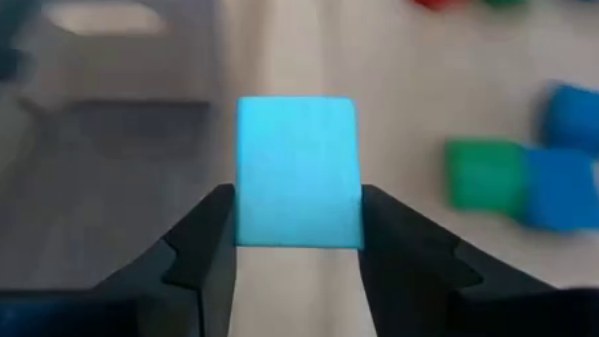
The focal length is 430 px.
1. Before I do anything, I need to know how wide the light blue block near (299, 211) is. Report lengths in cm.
2.8 centimetres.
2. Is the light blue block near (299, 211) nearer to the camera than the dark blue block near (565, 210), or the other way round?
The light blue block.
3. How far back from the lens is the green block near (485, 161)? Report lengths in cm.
19.7 centimetres.
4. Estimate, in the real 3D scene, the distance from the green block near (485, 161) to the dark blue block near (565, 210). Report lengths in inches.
1.4 inches.
